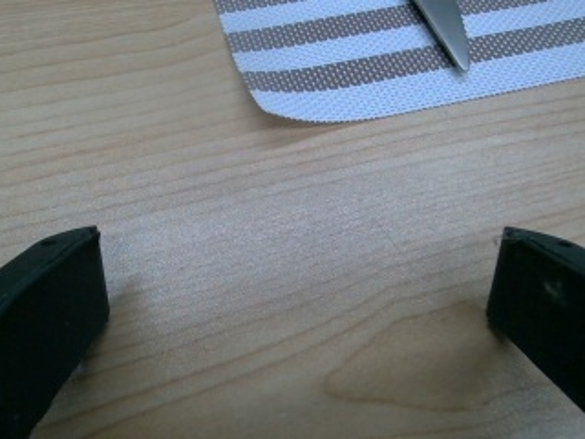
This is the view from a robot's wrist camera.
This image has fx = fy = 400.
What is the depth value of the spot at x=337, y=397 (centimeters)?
8.9 centimeters
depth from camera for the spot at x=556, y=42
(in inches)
5.8 inches
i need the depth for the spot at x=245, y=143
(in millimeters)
117 millimeters
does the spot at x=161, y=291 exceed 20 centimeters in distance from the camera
no
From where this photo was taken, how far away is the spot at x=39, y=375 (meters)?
0.061 meters
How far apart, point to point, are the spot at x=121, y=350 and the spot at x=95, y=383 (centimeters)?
0.9 centimeters
